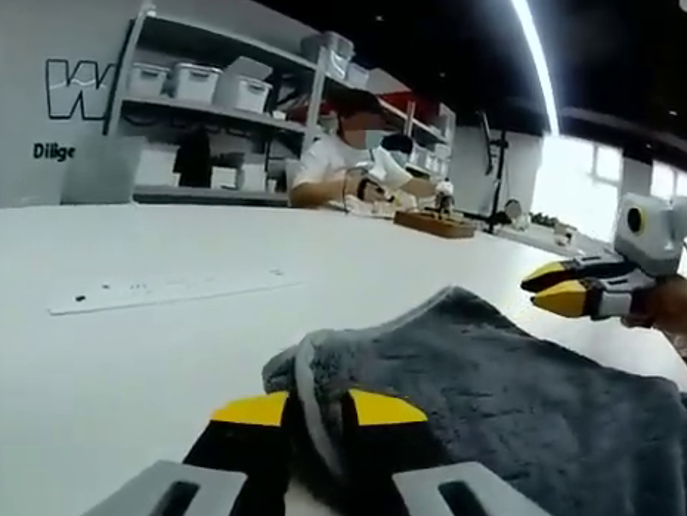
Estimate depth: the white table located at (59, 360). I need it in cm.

12.3 centimetres.

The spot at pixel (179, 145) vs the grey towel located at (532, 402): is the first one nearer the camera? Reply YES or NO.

NO

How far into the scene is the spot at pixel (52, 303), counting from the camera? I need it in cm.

Maybe 17.1 centimetres.

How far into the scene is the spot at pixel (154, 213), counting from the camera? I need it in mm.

The camera is 588 millimetres from the spot at pixel (154, 213).

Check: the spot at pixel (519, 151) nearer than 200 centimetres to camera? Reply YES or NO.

NO

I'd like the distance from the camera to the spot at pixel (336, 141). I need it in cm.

Somewhere near 144.3 centimetres.

